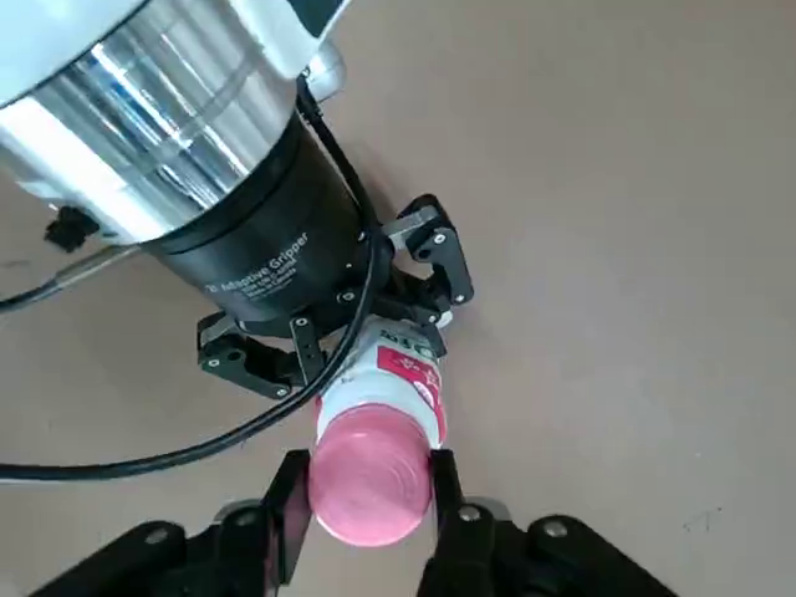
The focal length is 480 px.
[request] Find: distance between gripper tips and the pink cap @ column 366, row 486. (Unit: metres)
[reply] 0.010 metres
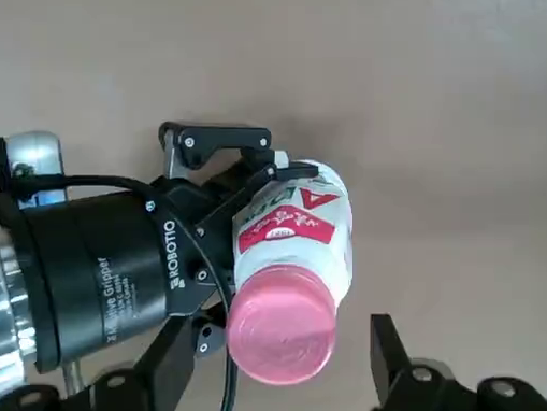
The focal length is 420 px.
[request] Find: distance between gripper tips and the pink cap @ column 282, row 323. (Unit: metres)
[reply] 0.008 metres
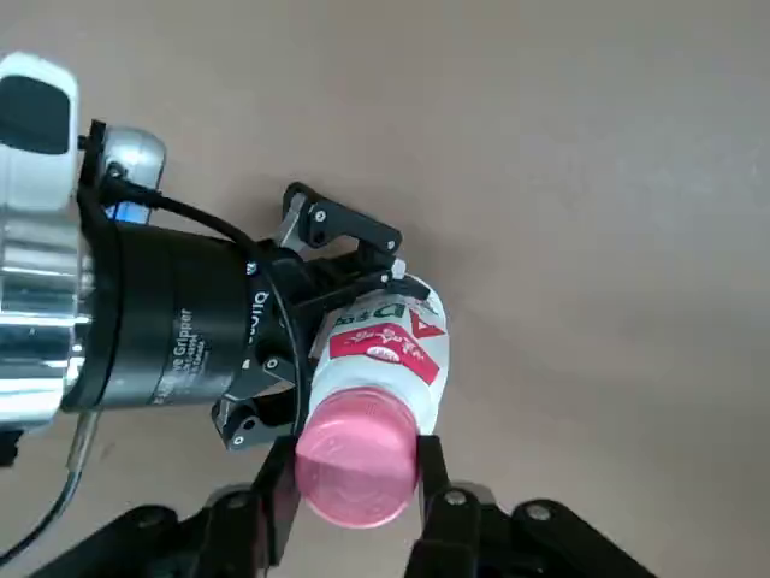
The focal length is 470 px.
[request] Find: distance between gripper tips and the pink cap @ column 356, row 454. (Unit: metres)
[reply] 0.019 metres
